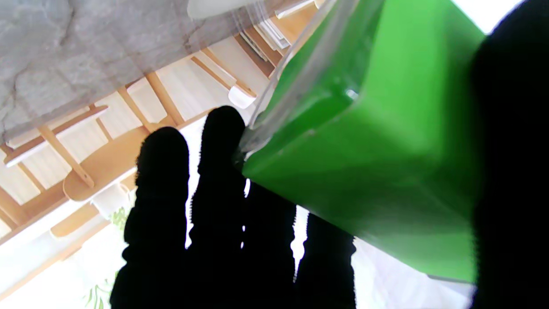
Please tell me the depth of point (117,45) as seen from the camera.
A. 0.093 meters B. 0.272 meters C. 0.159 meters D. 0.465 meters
B
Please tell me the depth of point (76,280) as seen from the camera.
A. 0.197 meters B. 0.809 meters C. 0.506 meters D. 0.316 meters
D
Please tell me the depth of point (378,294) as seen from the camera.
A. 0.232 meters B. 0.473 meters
B
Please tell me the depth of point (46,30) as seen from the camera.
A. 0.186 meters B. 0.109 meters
A
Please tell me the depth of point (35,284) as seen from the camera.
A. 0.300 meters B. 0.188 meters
A
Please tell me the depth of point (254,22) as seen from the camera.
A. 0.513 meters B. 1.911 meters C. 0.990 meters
A
